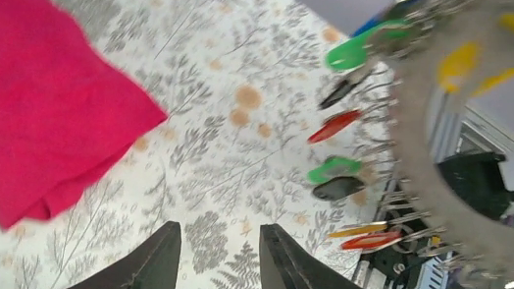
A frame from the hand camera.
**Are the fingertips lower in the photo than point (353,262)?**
No.

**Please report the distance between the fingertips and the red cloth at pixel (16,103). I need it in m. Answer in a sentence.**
Measured from the fingertips, the red cloth at pixel (16,103) is 0.372 m away.

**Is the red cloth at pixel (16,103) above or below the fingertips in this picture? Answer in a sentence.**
The red cloth at pixel (16,103) appears above the fingertips in the picture.

